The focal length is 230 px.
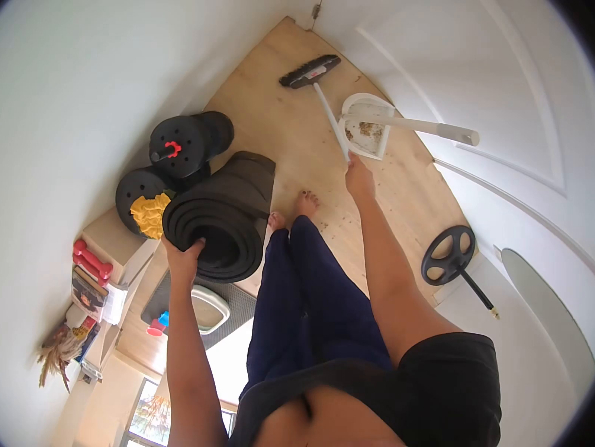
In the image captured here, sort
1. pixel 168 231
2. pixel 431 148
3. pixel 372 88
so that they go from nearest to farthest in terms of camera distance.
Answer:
pixel 168 231 < pixel 372 88 < pixel 431 148

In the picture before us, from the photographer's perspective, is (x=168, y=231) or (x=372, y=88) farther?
(x=372, y=88)

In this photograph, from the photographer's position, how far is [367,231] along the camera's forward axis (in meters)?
0.416

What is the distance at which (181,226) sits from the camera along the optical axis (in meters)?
0.388

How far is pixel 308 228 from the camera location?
92.5cm

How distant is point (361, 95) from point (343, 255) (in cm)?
77.1

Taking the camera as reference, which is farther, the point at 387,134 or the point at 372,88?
the point at 387,134

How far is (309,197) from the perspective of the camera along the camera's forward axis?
101.9 cm

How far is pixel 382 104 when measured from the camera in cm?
82.3

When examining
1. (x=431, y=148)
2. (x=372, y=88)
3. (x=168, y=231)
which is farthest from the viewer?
(x=431, y=148)

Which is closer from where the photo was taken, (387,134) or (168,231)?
(168,231)

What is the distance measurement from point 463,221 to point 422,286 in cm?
50.4

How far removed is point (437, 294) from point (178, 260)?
1.653 m

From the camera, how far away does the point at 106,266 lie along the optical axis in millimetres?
477

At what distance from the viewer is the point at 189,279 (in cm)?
38.2

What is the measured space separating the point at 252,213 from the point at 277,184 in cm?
59.6

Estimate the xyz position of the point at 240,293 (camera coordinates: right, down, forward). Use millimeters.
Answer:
(-315, 392, 1221)

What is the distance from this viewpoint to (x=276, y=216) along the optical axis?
100.0 cm

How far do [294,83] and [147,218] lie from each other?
0.665m

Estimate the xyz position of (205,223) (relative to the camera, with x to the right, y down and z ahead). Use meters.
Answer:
(-0.166, -0.001, 0.390)

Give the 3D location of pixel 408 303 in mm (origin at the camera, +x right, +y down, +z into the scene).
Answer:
(145, 102, 258)

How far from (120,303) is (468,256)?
6.047 feet

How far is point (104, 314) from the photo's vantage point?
1.950 feet
